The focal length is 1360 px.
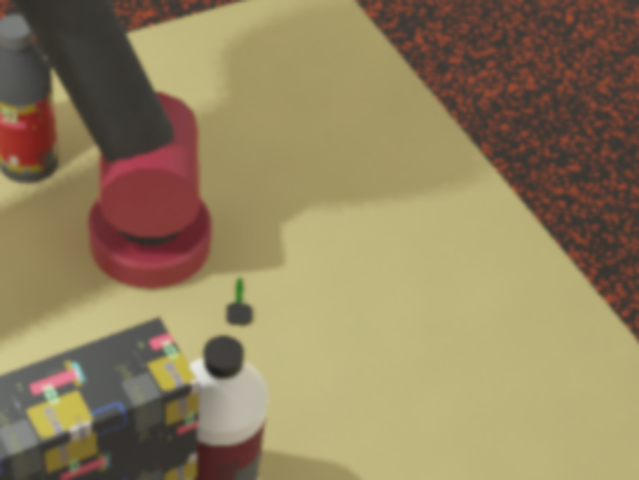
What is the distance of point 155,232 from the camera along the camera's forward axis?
1.17 metres

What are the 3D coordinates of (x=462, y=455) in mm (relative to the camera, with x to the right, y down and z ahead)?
(119, 179, 1125)

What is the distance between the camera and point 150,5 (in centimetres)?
243.5

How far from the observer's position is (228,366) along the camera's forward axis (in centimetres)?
95.4

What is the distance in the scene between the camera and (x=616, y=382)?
1.19 metres

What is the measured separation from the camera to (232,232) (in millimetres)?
1266

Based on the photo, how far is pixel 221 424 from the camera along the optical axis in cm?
97.6

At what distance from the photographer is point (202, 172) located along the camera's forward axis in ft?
4.31

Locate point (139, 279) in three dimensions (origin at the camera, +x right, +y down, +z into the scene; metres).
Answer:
(-0.159, 0.035, 1.198)

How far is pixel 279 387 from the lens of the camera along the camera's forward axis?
115.4cm
